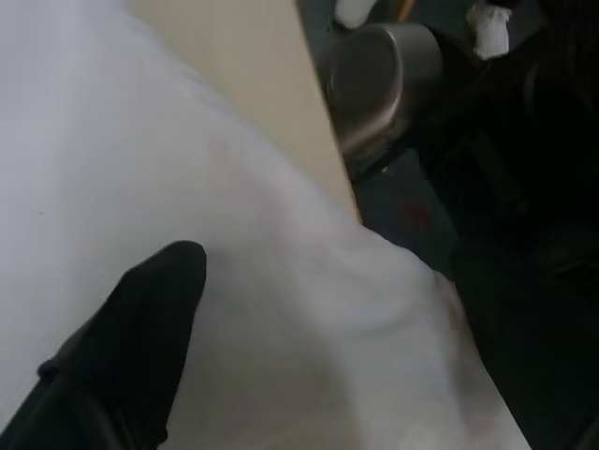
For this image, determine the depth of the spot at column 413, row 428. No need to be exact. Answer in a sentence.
The camera is 9 cm from the spot at column 413, row 428.
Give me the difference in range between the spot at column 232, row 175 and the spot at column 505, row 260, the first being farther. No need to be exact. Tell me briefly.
Estimated 3 cm.
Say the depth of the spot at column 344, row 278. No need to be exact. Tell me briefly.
11 cm or so.
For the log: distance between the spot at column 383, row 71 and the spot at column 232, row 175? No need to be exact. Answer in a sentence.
I'd say 26 cm.
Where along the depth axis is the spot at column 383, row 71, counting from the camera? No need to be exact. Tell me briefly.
33 cm.
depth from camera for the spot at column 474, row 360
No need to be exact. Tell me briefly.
About 9 cm from the camera.
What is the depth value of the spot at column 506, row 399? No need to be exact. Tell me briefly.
8 cm from the camera.
